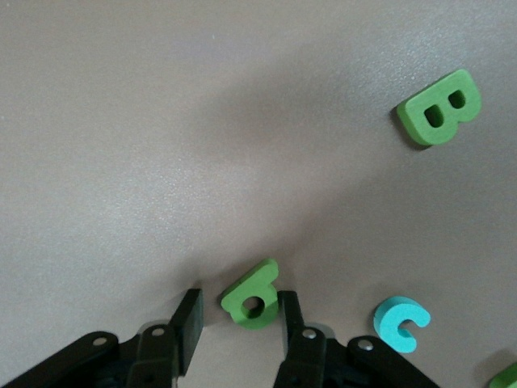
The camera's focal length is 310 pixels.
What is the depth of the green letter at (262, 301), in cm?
14.6
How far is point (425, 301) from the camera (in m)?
0.15
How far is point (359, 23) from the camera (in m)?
0.14
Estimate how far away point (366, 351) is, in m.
0.10
